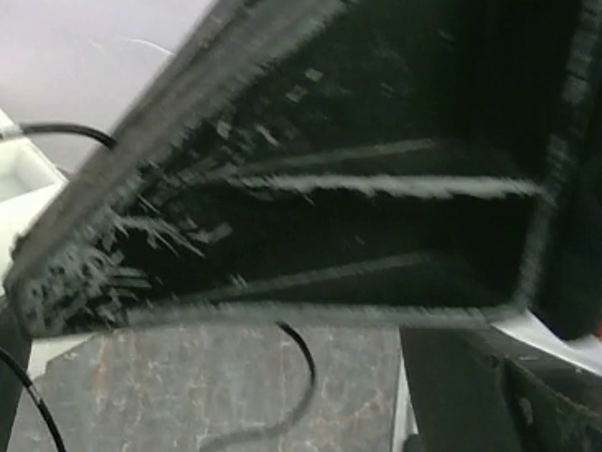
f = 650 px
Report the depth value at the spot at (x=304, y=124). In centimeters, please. That's 9.1 centimeters.
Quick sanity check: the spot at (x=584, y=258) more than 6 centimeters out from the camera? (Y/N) Y
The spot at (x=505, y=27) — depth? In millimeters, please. 93 millimeters.
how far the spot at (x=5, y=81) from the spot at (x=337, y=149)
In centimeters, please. Somewhere around 73.1 centimeters.
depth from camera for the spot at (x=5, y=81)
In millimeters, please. Estimated at 718 millimeters.
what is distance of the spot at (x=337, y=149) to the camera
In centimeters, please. Maybe 9.5 centimeters.
